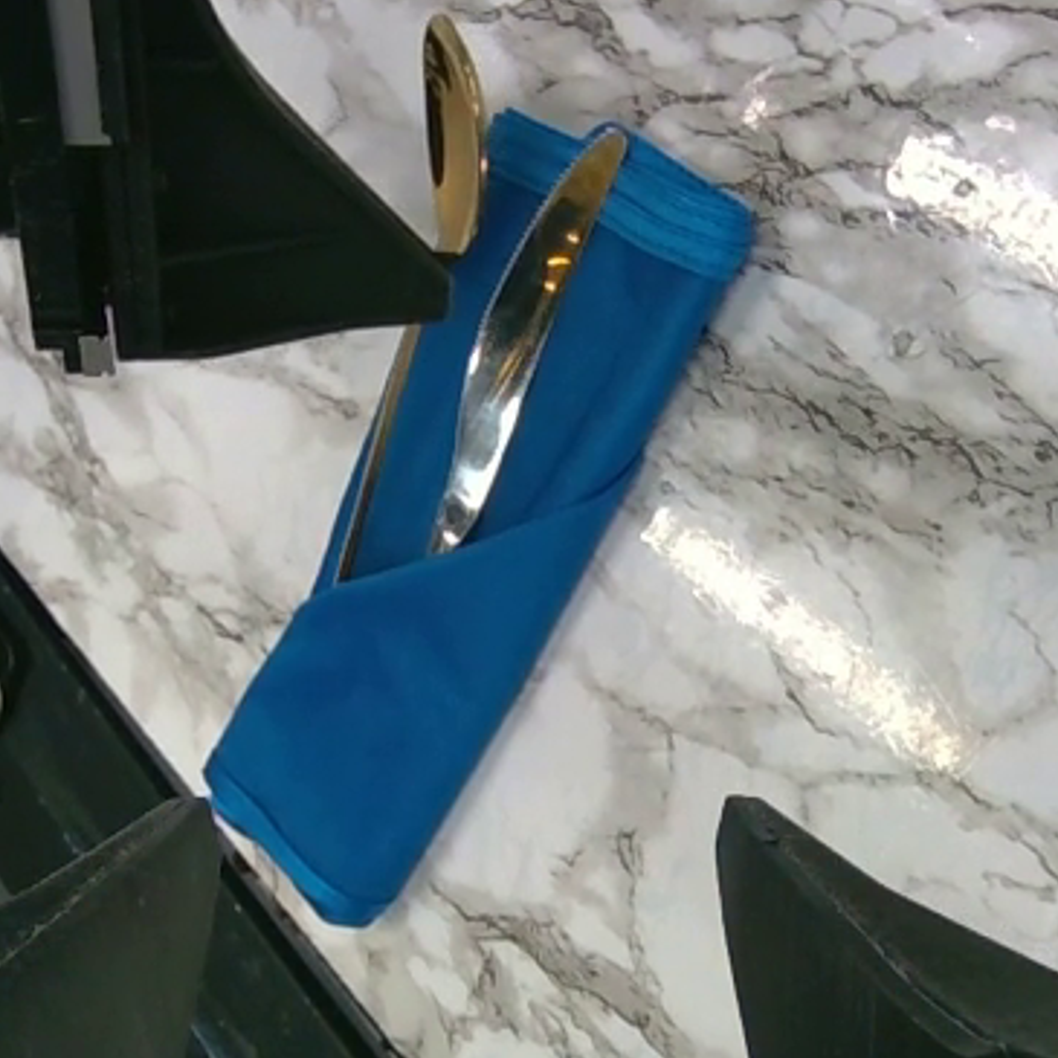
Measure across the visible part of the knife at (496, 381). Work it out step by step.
Physical span: about 12.2 cm
Endpoints: (429, 550), (592, 141)
Apparent span = sqrt((592 - 429)^2 + (550 - 141)^2) = 440 px
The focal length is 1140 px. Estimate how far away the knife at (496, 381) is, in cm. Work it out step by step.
Depth = focal length * physical span / apparent span = 1140 * 12.2 / 440 = 31.6 cm
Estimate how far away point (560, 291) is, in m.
0.307
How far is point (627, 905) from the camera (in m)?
0.326
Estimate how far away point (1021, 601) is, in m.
0.251
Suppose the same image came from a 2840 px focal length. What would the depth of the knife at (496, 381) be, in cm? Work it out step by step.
Depth = focal length * physical span / apparent span = 2840 * 12.2 / 440 = 78.7 cm
